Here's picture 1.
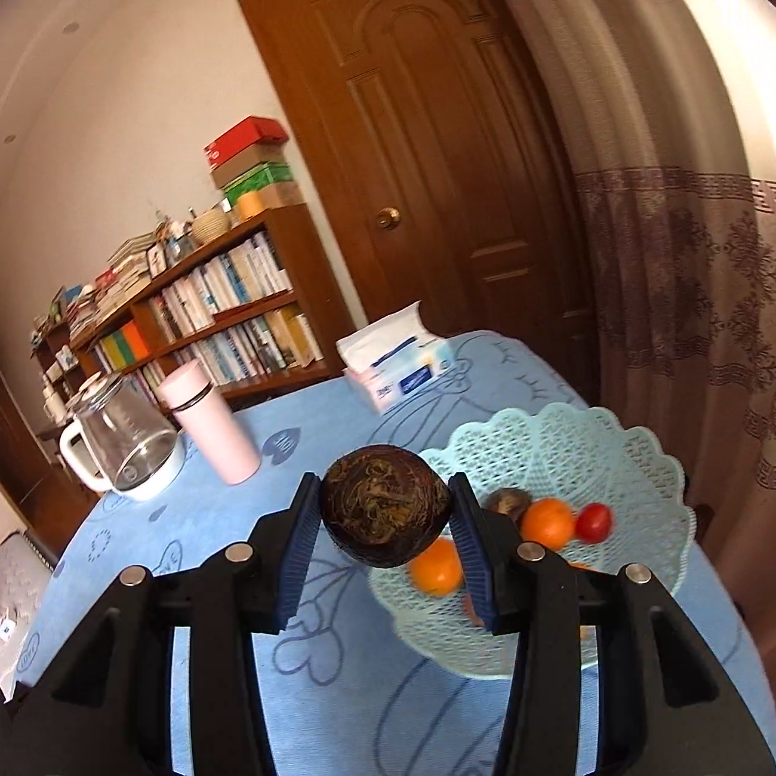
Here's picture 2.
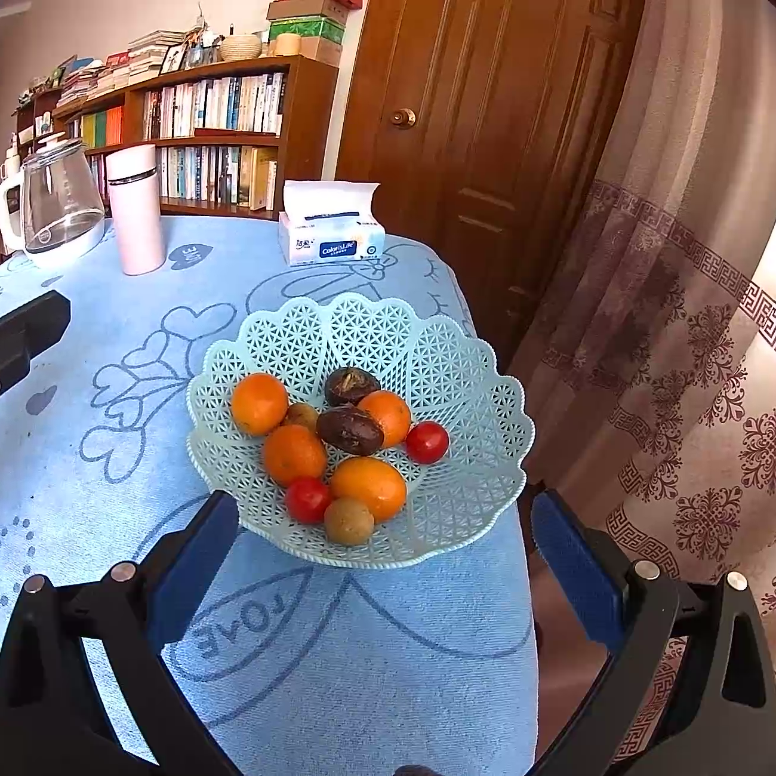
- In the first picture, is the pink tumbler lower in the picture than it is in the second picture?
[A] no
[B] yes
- [B]
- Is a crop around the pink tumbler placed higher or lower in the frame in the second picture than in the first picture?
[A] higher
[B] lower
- [A]
